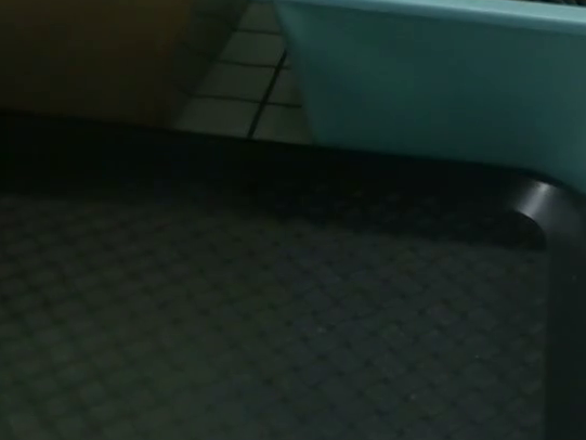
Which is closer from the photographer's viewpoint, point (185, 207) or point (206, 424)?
point (206, 424)

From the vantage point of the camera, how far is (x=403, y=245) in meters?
0.365

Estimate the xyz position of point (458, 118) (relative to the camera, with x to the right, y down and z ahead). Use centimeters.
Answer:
(6.4, -4.0, 38.3)

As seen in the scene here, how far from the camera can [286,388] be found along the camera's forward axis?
1.012ft

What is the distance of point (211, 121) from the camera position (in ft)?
1.471

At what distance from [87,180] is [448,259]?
0.147 m

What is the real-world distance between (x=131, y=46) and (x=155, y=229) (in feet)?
0.240

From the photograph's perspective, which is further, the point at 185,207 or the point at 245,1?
the point at 245,1

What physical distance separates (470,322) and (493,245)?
0.045 meters

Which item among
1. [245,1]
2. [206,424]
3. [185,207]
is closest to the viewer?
[206,424]

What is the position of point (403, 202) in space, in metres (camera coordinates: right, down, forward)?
(0.043, -0.007, 0.387)

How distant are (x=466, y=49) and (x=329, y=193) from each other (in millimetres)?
80

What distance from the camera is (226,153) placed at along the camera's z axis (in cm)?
40.8

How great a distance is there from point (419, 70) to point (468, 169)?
4.8cm

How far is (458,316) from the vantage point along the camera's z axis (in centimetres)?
33.3

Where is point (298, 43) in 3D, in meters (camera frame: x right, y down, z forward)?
(0.003, -0.066, 0.381)

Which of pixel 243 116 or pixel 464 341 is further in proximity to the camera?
pixel 243 116

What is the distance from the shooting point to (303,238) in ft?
1.213

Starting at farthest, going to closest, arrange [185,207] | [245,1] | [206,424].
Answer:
1. [245,1]
2. [185,207]
3. [206,424]

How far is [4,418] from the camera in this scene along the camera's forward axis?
306 mm

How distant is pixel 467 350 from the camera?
0.318 metres

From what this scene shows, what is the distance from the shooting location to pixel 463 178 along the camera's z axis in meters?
0.391

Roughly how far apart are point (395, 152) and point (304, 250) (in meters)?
0.070
